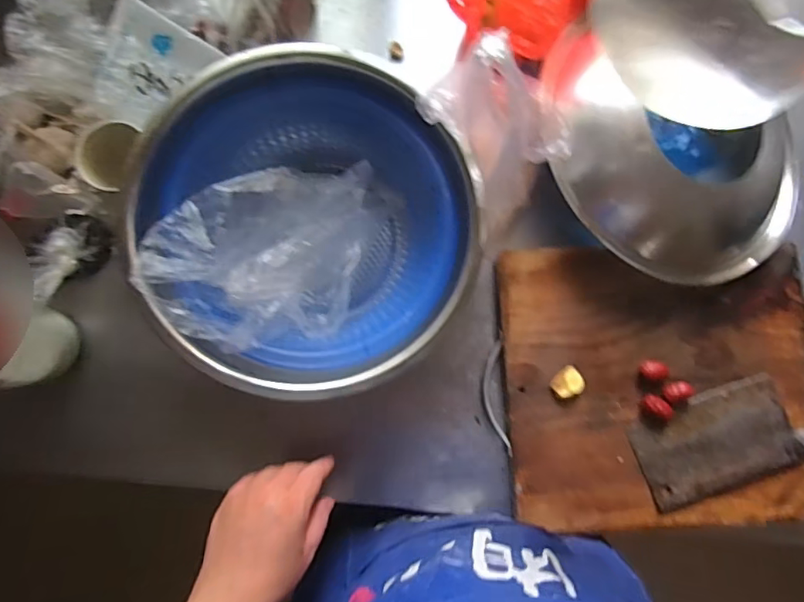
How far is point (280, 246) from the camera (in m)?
0.462
